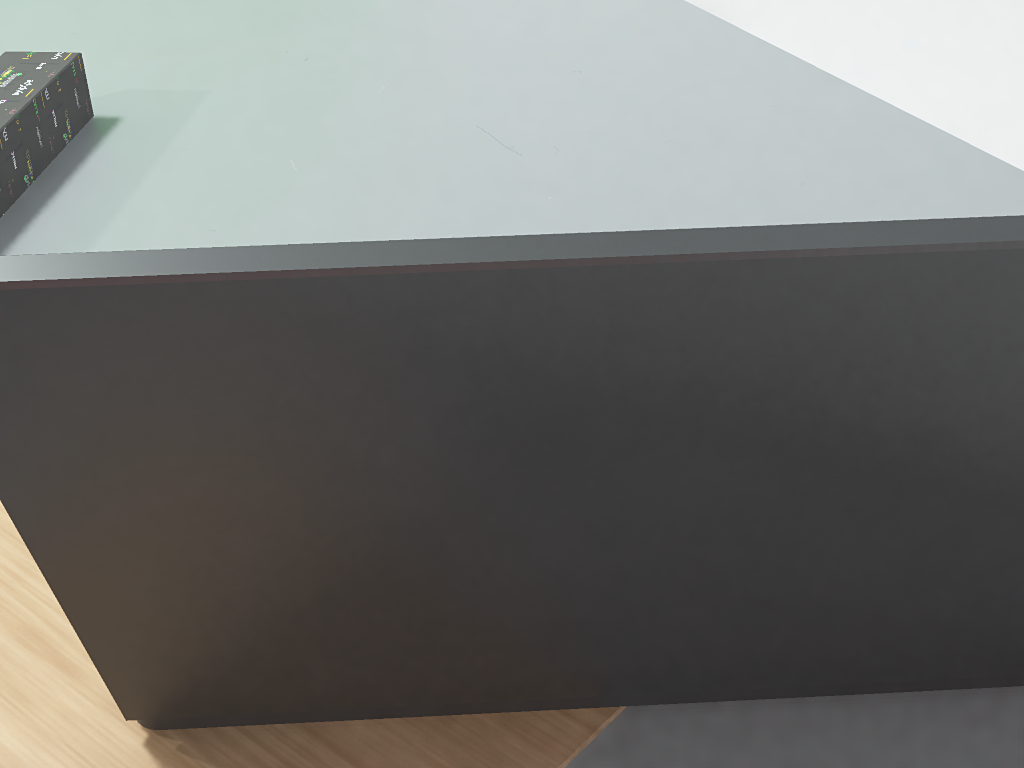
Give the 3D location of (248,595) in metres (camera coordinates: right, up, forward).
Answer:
(-0.064, -0.051, 0.333)

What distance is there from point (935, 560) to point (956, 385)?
0.247 feet

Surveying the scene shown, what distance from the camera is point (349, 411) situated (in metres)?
0.274

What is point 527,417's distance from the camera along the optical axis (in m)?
0.279

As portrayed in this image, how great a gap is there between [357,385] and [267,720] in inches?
6.45

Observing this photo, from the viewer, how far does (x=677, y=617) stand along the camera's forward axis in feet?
1.166

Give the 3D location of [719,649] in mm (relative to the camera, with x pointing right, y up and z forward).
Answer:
(56, -72, 372)

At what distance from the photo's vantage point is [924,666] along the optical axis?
0.389 meters

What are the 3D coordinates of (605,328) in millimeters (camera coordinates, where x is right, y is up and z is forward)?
(18, 10, 257)

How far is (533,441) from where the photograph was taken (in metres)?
0.286

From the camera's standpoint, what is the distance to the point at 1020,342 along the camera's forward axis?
0.267 m

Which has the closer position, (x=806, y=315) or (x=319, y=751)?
(x=806, y=315)

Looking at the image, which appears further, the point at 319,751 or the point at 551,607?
the point at 319,751

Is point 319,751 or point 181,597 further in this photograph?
point 319,751

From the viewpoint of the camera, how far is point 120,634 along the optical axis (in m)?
0.346

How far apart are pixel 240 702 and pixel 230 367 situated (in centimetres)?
15.5

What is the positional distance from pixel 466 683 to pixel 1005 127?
2.444 meters

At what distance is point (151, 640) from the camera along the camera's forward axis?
0.350 metres

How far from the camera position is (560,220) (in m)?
0.673

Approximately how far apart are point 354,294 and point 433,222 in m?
0.433

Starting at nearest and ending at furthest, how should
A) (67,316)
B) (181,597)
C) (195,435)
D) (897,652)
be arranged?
(67,316), (195,435), (181,597), (897,652)

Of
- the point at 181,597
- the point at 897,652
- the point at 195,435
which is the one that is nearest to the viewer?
the point at 195,435

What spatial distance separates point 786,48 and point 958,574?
2.758m
